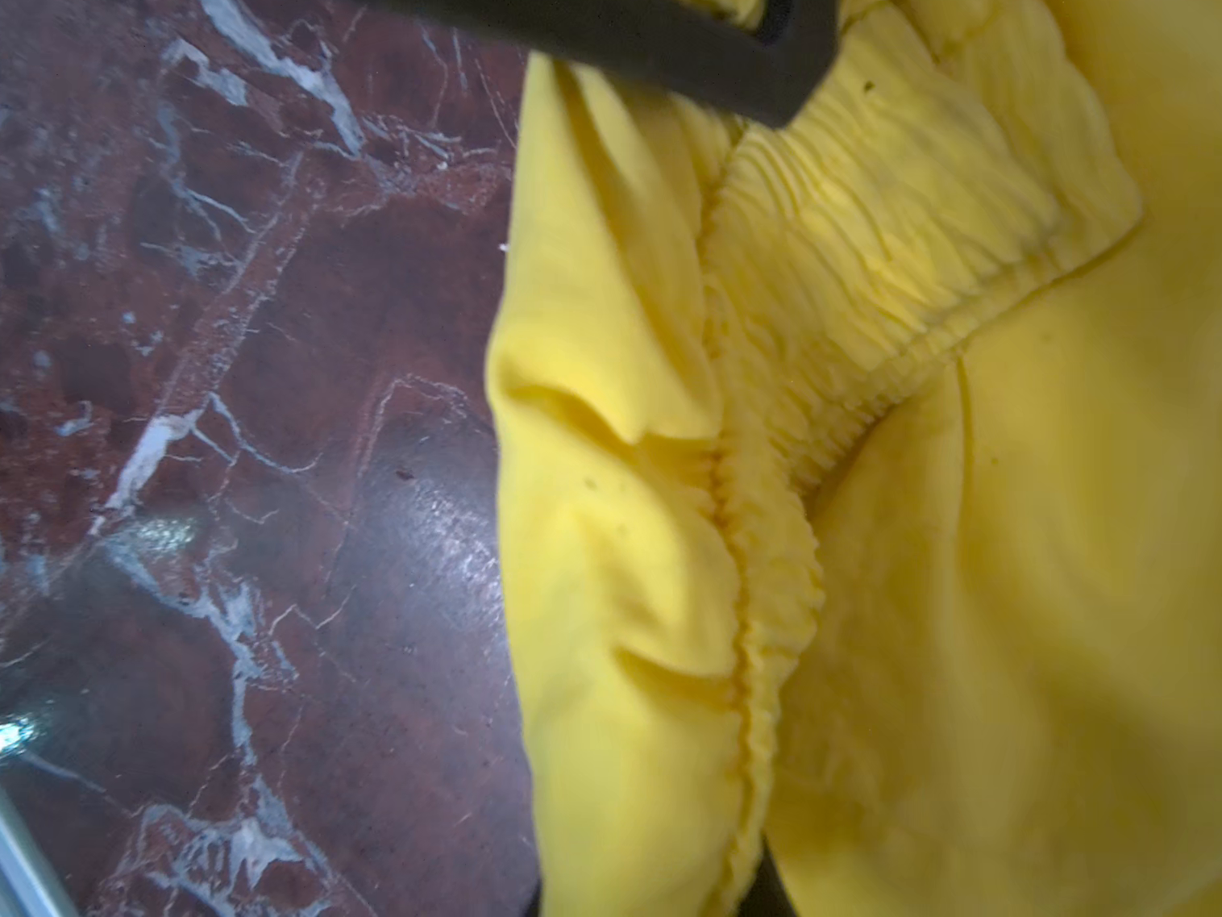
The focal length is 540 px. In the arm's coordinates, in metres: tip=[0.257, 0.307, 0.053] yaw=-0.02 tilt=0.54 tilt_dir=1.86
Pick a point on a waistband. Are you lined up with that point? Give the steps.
Waistband: at (903, 226)
Spot straight below the gripper: (693, 655)
Gap right in the image ≈ 0.044 m
Gap up in the image ≈ 0.088 m
Image right, in the arm's axes = (cos(yaw), sin(yaw)) = (cos(-0.02), sin(-0.02)) = (1.000, -0.020)
Image up, in the arm's axes = (-sin(yaw), cos(yaw)) = (0.020, 1.000)
Move = gap right * image right + gap up * image up = 0.044 * (1.000, -0.020) + 0.088 * (0.020, 1.000) = (0.046, 0.087) m
New position = tip + move = (0.257, 0.307) + (0.046, 0.087) = (0.303, 0.394) m
Length of the move = sqrt(0.046^2 + 0.087^2) = 0.098 m
Lined up (within 0.02 m)? 0.098 >= 0.02, so no
